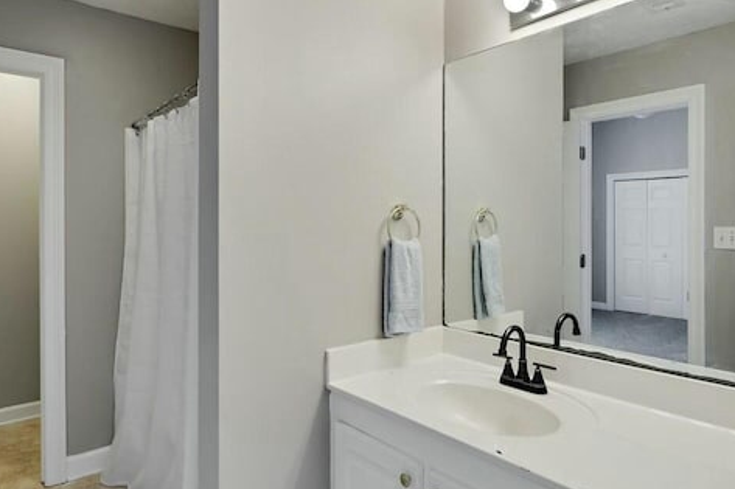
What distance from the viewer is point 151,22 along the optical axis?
2.73m

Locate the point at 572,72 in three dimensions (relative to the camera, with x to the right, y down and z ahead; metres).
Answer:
(0.63, -0.53, 1.53)

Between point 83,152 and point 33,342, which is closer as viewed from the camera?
point 83,152

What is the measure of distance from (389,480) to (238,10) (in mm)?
1303

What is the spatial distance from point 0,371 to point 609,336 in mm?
3603

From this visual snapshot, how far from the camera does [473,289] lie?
1.75 meters

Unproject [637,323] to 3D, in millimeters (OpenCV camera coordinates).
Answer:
(768, 226, 1401)

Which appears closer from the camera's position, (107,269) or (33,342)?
(107,269)

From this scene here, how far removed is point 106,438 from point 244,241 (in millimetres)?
1936

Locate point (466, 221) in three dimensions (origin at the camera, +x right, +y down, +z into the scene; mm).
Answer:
(355, -82, 1764)

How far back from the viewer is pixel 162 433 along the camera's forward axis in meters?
2.09

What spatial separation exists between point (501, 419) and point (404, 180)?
0.82 meters

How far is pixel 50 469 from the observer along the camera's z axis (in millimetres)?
2391

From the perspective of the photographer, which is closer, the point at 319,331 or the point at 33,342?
the point at 319,331

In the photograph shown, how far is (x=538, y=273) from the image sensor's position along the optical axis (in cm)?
160

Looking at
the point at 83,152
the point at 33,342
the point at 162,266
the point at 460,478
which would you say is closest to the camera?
the point at 460,478

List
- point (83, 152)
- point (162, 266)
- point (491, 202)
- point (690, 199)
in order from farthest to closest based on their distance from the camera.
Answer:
point (83, 152)
point (162, 266)
point (491, 202)
point (690, 199)

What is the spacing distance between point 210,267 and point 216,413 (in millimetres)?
389

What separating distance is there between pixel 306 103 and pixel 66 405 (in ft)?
6.74

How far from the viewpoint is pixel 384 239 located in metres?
1.64

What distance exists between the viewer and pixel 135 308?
226cm

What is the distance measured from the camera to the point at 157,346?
2179 millimetres

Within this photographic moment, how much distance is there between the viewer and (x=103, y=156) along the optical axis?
256cm
